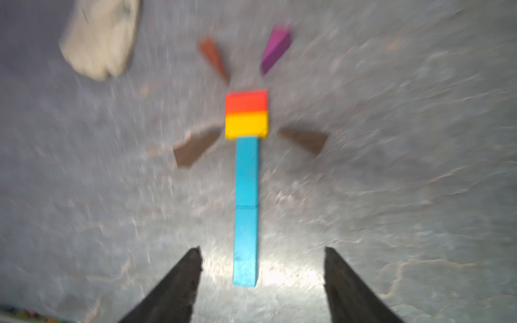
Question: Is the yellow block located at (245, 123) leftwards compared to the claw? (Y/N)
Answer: Y.

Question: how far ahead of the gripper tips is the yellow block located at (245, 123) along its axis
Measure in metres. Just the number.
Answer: 0.188

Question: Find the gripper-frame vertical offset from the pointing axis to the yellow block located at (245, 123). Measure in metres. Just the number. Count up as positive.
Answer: 0.014

